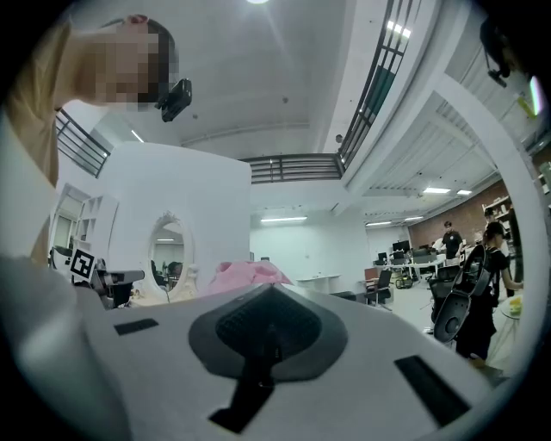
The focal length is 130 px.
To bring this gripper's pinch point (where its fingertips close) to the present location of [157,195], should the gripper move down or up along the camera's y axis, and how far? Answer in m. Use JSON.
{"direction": "up", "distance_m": 0.302}

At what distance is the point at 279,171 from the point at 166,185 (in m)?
2.54

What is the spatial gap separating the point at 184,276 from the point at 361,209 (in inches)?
190.46

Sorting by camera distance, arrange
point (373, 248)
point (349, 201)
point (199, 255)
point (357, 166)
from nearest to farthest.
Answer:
point (199, 255)
point (357, 166)
point (349, 201)
point (373, 248)

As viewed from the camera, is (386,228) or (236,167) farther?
(386,228)

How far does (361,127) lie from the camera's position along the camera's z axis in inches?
80.09

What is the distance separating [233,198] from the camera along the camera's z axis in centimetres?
102.7

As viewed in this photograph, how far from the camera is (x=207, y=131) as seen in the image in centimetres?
460.2

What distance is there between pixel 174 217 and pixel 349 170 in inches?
116.89

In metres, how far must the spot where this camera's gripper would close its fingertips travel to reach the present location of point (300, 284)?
3.14

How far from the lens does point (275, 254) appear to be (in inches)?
137.72

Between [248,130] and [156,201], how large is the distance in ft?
17.01

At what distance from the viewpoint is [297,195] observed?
295.8cm

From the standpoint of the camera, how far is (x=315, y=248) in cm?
352.2

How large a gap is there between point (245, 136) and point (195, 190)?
17.167ft

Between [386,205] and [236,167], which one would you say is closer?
[236,167]

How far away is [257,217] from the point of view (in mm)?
3855

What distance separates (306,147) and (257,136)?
89.53 inches

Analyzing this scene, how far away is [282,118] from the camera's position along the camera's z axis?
4.37 metres

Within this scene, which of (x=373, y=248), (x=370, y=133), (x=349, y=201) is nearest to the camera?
(x=370, y=133)

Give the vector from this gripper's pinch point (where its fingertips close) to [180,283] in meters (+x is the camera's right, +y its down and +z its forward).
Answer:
(-0.692, 0.421, 0.661)

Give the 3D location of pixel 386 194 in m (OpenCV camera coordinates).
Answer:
(2.756, -0.621, 2.660)

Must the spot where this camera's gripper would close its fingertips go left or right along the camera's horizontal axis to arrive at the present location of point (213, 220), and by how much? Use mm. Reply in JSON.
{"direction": "left", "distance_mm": 491}

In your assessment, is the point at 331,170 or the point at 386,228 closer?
the point at 331,170

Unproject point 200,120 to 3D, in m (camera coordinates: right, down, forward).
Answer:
(-3.025, -3.949, 4.016)

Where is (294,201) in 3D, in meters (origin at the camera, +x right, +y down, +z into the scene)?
(0.431, -0.429, 3.075)

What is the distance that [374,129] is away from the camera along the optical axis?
1.40 m
